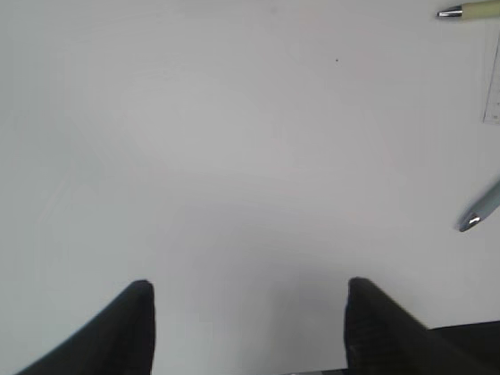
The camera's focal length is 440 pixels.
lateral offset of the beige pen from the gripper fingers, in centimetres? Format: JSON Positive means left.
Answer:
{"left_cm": -16.7}
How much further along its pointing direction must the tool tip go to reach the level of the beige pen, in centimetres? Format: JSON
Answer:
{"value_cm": 26.1}
